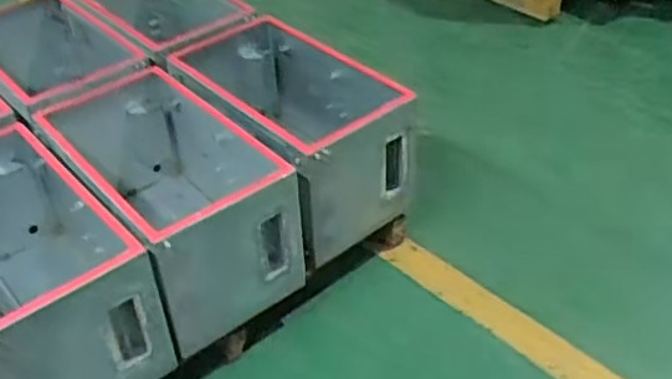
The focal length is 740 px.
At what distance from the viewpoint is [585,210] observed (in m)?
1.754

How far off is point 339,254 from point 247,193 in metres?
0.340

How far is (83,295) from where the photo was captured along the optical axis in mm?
1113

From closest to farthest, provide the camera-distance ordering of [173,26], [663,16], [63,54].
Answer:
[63,54]
[173,26]
[663,16]

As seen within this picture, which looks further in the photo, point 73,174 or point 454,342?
point 454,342

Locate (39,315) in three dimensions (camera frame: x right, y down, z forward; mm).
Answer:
(-432, 183, 1072)

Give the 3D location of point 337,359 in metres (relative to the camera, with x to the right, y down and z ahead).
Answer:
(0.002, 0.333, 1.444)

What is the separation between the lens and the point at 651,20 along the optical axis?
7.761 feet

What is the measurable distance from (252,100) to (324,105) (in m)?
0.199

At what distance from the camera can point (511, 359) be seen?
1.445 metres

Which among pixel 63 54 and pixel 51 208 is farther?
pixel 63 54

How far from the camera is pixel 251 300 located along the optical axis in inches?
54.42

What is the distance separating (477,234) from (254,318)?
23.05 inches

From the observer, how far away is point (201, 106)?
4.745ft

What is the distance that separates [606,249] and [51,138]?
123.9 centimetres

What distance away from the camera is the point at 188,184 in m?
1.671

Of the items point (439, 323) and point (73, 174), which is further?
point (439, 323)

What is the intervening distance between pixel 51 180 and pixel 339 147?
1.900 ft

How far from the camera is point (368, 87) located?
162.7 centimetres

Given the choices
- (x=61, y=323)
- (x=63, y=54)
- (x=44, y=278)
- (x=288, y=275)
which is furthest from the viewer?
(x=63, y=54)

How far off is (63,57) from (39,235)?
47.4 centimetres

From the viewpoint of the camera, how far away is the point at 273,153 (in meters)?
1.331

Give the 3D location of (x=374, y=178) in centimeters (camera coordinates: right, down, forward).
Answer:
(7.9, -2.3, 151.0)
